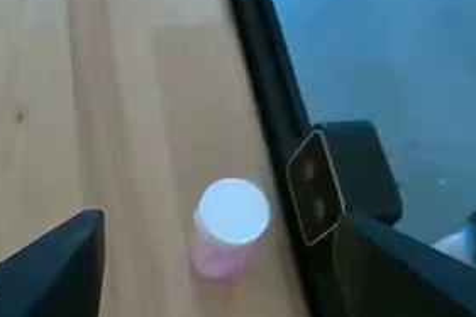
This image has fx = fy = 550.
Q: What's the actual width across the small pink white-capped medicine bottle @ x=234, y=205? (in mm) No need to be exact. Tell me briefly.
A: Close to 25mm.
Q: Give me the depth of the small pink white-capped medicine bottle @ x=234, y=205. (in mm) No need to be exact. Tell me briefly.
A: Estimated at 211mm.
